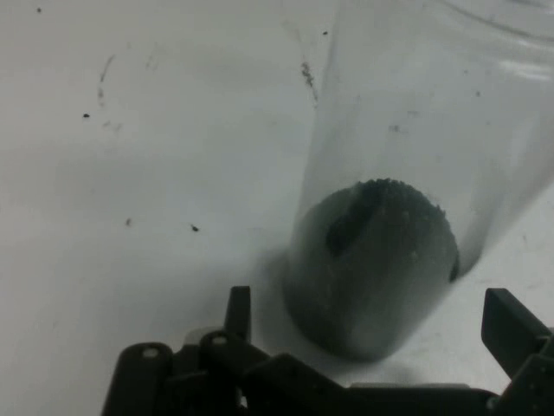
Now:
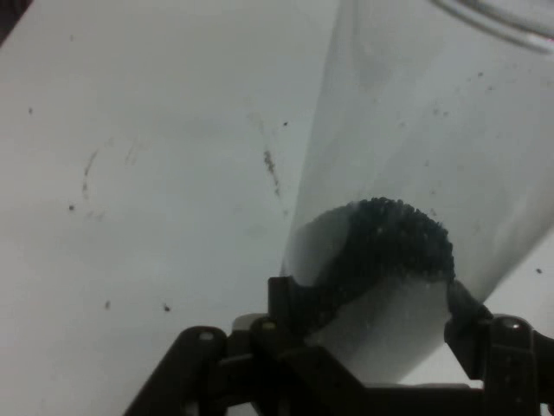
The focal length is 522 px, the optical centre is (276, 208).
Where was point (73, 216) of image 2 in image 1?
[87, 124]
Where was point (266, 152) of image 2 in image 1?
[303, 63]
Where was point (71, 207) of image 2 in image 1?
[85, 115]
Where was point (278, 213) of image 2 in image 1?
[318, 131]
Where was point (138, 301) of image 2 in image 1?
[162, 220]
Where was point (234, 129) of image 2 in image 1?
[267, 37]
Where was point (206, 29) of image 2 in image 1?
out of view
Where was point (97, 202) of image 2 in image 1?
[114, 111]
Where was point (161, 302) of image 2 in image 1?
[188, 223]
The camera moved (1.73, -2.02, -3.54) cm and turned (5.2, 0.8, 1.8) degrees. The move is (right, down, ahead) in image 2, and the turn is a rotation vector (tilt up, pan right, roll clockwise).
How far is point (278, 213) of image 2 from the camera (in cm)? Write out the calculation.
In image 1: (318, 131)
Lens distortion: small
With the camera's turn undone = (318, 131) rotated by (-5.2, -0.8, -1.8) degrees = (309, 178)
Parallax in y = 178 - 213 = -35 px
Pixels from centre = 178 - 208 = -30 px
Depth = (focal length × move down - pixels from centre × move ahead) / parallax = (522 × (-2.02) - (-30) × (-3.54)) / (-35) = (-1054.44 - 106.2) / (-35) = -1160.64 / (-35) = 33.2 cm
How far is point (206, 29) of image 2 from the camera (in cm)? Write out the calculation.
In image 1: out of view, so can't triangulate
Estimated depth ≈ 44.8 cm
